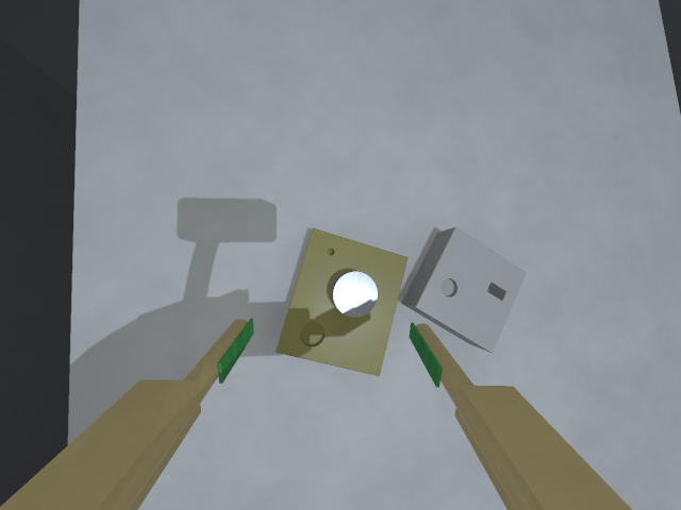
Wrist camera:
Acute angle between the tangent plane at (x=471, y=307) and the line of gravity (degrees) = 90°
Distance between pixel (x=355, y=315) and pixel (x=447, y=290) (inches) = 4in
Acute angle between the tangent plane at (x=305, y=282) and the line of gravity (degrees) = 90°
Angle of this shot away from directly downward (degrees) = 11°
